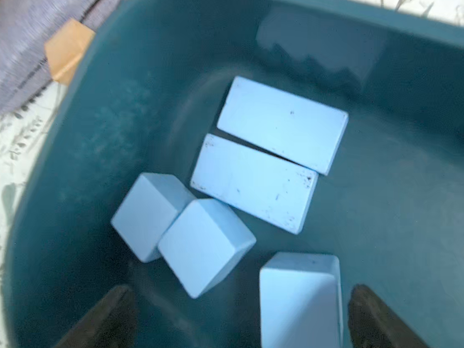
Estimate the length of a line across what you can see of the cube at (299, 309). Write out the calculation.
Actual size: about 2.8 cm
Edges: (260, 309), (341, 309)
Size in pixels = 341 - 260 = 81 px
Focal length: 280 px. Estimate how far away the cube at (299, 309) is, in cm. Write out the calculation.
Distance = focal length * actual size / size in pixels = 280 * 2.8 / 81 = 9.7 cm
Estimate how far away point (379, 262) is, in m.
0.119
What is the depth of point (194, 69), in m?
0.159
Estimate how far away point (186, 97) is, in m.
0.165
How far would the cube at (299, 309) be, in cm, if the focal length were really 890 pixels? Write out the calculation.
Distance = focal length * actual size / size in pixels = 890 * 2.8 / 81 = 30.8 cm
